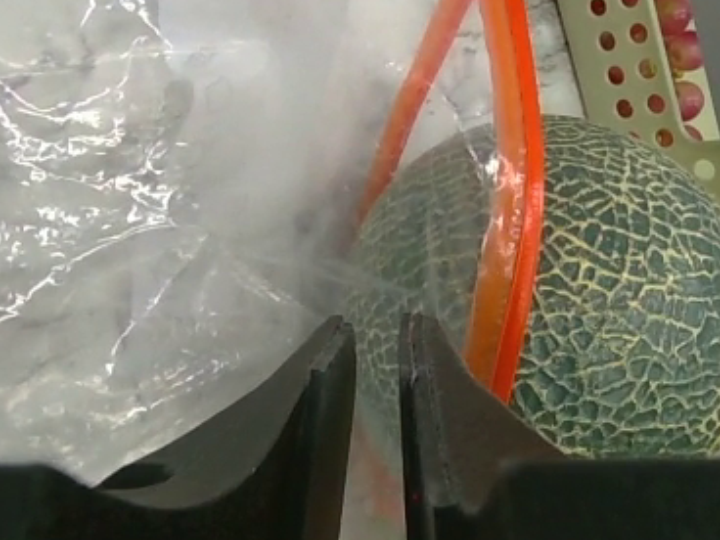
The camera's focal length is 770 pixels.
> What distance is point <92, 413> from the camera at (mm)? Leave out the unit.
210
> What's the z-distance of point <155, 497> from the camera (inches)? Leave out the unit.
2.6
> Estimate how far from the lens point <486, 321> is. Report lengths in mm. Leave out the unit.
145
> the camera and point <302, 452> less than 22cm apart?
yep
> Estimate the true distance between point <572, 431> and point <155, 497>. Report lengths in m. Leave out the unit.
0.115
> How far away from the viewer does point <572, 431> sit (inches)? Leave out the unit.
6.4
